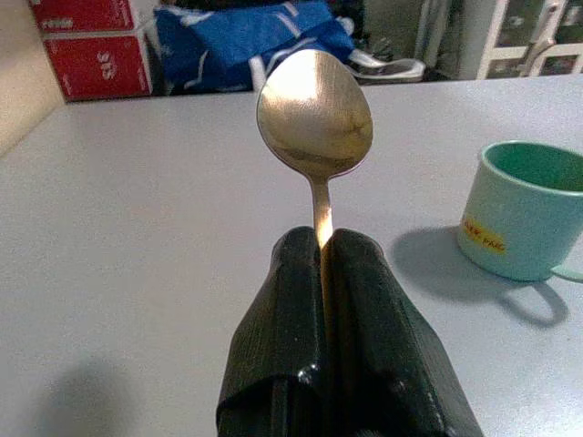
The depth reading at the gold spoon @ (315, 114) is 130 mm.
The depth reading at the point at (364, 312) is 64 mm.
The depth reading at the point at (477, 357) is 225 mm.
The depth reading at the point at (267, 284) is 74 mm.
